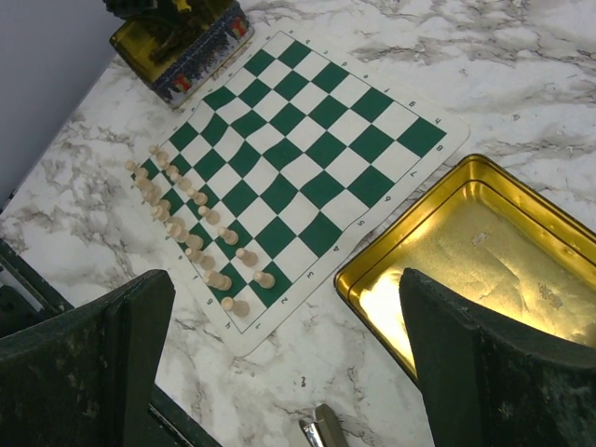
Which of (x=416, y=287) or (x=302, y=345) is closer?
(x=416, y=287)

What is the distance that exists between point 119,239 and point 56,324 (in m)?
0.474

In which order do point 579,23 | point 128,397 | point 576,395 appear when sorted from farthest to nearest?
point 579,23
point 128,397
point 576,395

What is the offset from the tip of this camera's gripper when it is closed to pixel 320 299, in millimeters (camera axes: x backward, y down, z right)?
(-250, 55, 28)

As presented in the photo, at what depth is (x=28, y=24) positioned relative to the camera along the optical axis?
2.078 feet

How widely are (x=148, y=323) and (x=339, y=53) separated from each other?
1.539ft

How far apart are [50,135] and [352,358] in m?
0.672

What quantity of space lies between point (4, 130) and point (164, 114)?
30.0cm

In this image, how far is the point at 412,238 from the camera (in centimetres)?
37.9

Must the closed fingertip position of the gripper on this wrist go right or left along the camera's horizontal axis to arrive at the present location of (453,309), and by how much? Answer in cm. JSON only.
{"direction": "right", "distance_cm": 4.4}

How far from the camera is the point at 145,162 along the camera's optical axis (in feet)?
1.864

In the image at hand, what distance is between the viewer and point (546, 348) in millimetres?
73

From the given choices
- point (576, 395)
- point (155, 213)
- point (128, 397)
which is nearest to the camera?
point (576, 395)

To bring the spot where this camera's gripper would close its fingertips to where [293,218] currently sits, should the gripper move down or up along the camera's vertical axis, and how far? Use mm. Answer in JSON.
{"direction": "up", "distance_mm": 25}

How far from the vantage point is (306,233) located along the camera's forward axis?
16.94 inches

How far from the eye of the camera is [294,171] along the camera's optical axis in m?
0.464

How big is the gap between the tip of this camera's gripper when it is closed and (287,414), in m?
0.270

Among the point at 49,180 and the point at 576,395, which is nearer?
the point at 576,395

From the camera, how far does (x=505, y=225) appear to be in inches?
14.08

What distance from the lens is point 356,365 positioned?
36.4 cm

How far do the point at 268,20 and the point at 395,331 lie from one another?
18.63 inches

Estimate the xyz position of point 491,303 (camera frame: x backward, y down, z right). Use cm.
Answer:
(-33.9, 6.7, 16.3)

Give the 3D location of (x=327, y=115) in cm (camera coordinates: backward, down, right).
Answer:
(-48.1, -12.9, 3.5)

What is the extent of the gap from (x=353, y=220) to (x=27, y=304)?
0.456m

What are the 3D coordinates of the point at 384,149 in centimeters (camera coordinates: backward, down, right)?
(-43.5, -7.9, 9.3)

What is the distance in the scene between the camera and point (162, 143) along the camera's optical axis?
1.871ft

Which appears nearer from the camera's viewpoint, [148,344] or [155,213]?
[148,344]
